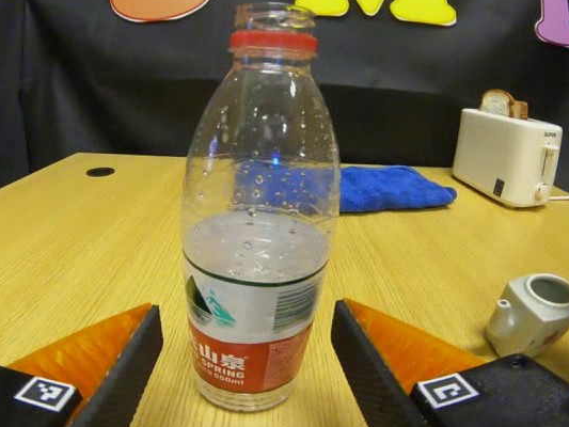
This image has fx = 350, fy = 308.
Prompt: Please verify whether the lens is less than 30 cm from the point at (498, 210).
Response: no

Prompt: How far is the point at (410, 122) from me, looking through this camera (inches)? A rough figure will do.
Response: approx. 22 in

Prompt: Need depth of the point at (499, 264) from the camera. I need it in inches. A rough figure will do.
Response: approx. 11 in

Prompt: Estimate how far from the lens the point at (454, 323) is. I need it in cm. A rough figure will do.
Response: approx. 21 cm

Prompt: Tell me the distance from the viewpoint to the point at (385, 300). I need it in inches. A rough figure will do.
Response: approx. 10 in

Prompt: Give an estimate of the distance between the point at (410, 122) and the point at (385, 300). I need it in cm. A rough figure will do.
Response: approx. 44 cm

